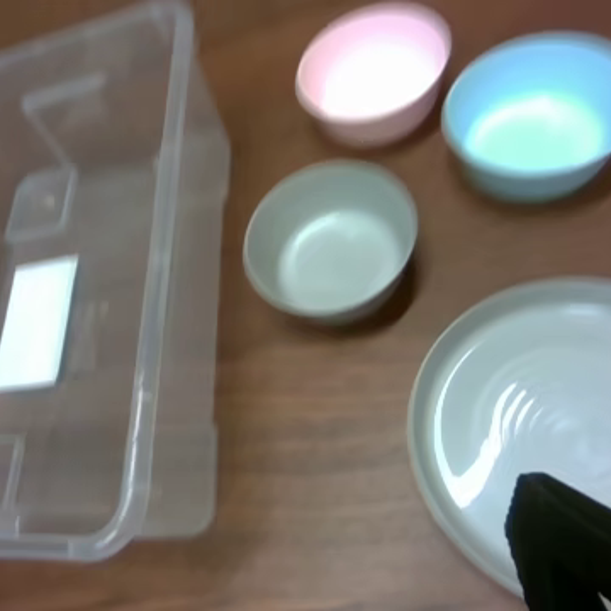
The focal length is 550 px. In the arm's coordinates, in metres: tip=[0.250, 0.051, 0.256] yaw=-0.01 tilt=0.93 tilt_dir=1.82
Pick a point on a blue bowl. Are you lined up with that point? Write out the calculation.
Blue bowl: at (547, 99)
Going straight down, the gripper lands at: (390, 555)
Error right in the image ≈ 0.150 m
Error up in the image ≈ 0.313 m
Image right, in the arm's axes = (cos(yaw), sin(yaw)) = (cos(-0.01), sin(-0.01)) = (1.000, -0.010)
Image up, in the arm's axes = (-sin(yaw), cos(yaw)) = (0.010, 1.000)
Move = error right · image right + error up · image up = 0.150 · (1.000, -0.010) + 0.313 · (0.010, 1.000) = (0.153, 0.311) m
Goal = tip + move = (0.250, 0.051) + (0.153, 0.311) = (0.403, 0.362) m
Distance to move = √(0.153² + 0.311²) = 0.347 m
Lined up (within 0.02 m)? 0.347 ≥ 0.02, so no
